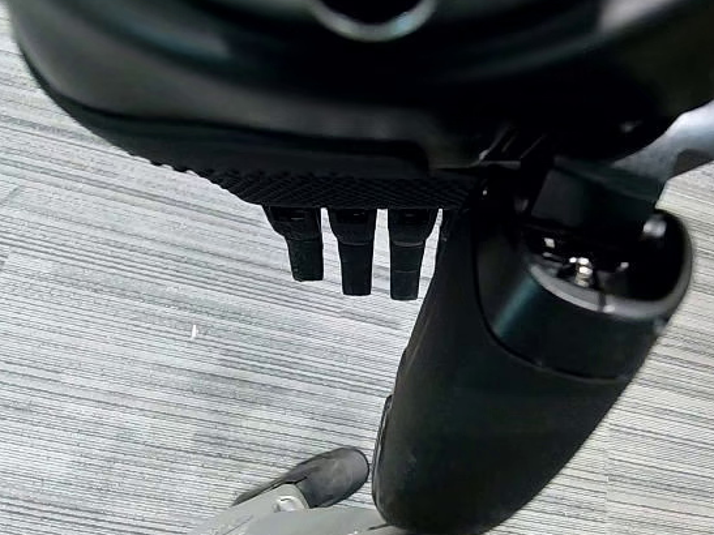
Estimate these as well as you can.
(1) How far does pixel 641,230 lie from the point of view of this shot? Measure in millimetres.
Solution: 53 mm
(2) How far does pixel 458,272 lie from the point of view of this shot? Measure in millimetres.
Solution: 59 mm
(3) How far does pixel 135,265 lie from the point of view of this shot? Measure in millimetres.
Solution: 593 mm
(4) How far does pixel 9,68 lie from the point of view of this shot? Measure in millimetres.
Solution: 648 mm
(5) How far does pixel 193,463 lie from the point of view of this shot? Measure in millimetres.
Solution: 537 mm
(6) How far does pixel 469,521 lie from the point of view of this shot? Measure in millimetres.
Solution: 78 mm
